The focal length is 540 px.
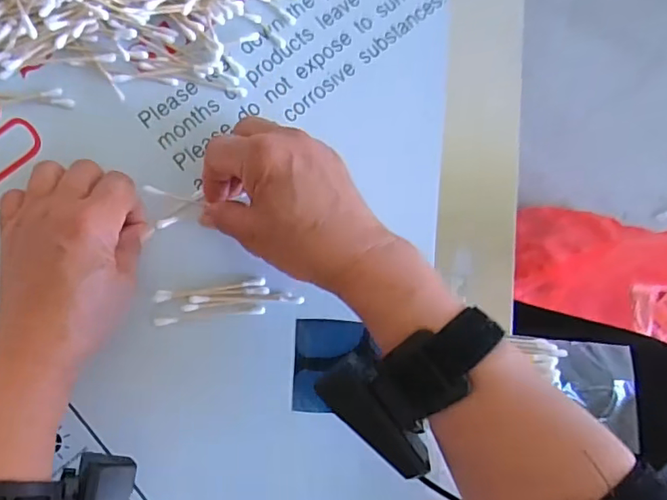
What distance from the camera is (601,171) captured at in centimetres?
100.3

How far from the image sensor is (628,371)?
37.5 cm

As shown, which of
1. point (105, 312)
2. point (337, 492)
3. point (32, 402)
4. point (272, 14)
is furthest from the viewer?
point (337, 492)

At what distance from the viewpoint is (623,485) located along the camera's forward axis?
233mm

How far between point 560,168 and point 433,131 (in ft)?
2.318

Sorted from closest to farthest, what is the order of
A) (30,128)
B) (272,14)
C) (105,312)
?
(105,312)
(30,128)
(272,14)

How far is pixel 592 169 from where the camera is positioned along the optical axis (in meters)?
1.004

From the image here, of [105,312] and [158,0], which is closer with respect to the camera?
[105,312]

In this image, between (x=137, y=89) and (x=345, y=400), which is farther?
(x=137, y=89)

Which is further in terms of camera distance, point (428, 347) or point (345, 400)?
point (345, 400)

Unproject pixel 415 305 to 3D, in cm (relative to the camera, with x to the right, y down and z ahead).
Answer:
(3.8, 2.7, 26.7)

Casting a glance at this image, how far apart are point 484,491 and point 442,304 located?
0.284 feet

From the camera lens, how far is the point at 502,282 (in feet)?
1.269

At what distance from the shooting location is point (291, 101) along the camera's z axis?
37.2cm

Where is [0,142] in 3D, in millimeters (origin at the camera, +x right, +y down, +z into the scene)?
(-215, -70, 320)

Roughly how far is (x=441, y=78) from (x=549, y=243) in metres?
0.473

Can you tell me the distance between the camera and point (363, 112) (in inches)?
15.09

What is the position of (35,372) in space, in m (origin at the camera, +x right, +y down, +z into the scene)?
(-0.143, 0.059, 0.238)

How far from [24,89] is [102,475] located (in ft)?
0.806

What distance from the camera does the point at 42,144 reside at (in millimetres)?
325

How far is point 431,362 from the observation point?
259 mm

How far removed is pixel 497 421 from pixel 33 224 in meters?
0.247

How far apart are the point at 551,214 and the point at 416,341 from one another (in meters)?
0.684
